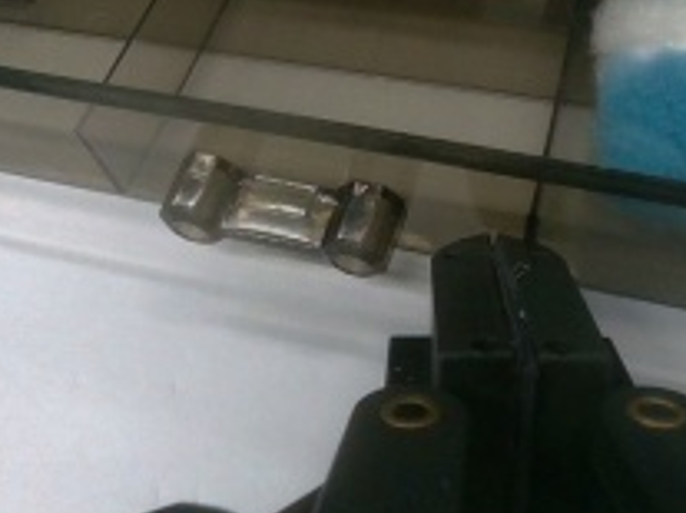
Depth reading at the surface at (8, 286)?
I'd say 0.131 m.
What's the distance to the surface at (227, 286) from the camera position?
The camera is 0.124 m from the surface at (227, 286).
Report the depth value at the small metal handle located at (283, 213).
It's 0.098 m away.
